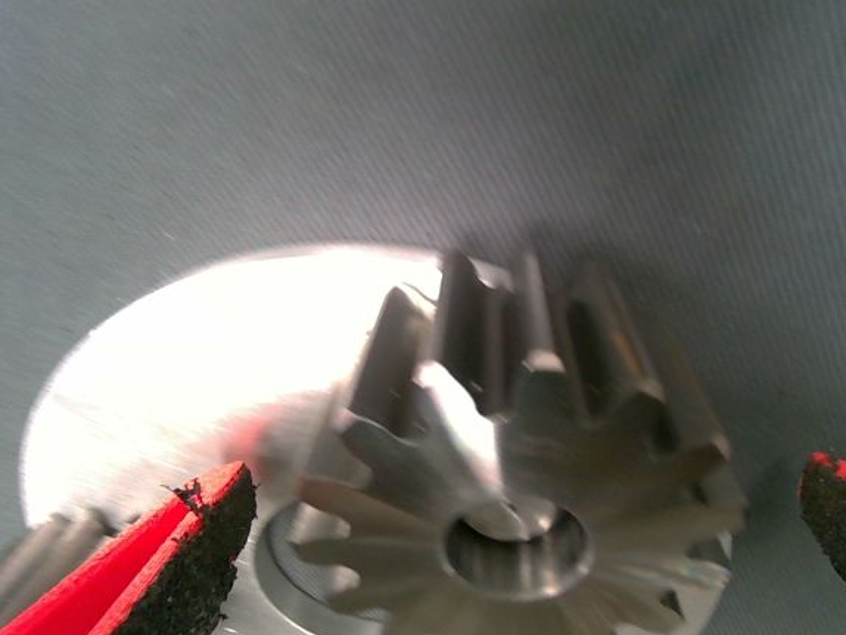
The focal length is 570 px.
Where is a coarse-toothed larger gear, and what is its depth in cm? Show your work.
Pixel: (535, 506)
Edge pixels: (350, 392), (722, 561)
Apparent span = √((722 − 350)² + (561 − 392)²) = 409 px
Physical span ≈ 4.9 cm
Depth = focal length × physical span ÷ apparent span = 570 × 4.9 ÷ 409 = 6.8 cm
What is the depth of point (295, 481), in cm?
9.9
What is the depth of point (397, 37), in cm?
7.3
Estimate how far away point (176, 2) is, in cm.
7.2
